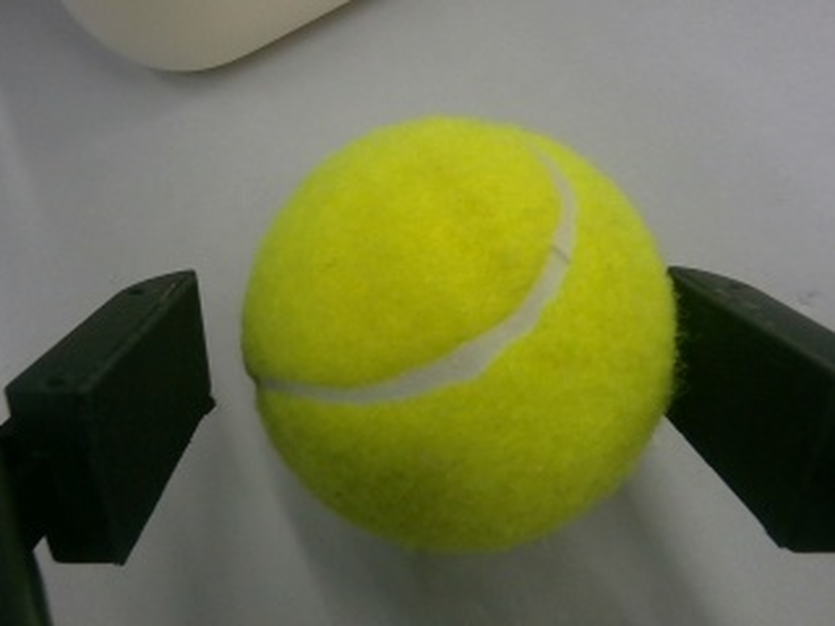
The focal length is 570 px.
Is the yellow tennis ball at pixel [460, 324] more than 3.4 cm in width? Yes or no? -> yes
